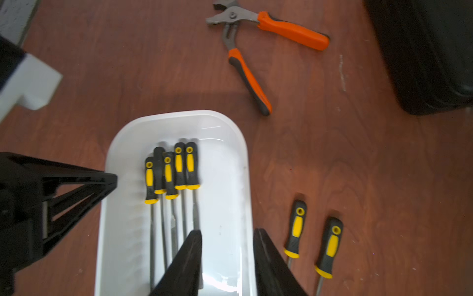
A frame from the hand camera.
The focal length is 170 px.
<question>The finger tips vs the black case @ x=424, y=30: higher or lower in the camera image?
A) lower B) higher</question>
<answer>A)</answer>
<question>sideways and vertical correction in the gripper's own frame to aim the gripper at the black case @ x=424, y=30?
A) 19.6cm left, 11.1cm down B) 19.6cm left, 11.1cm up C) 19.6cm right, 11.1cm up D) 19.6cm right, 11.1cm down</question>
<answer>C)</answer>
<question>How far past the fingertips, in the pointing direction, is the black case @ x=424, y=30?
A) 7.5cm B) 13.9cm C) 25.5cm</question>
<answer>B)</answer>
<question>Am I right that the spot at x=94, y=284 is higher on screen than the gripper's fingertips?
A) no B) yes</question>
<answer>A)</answer>
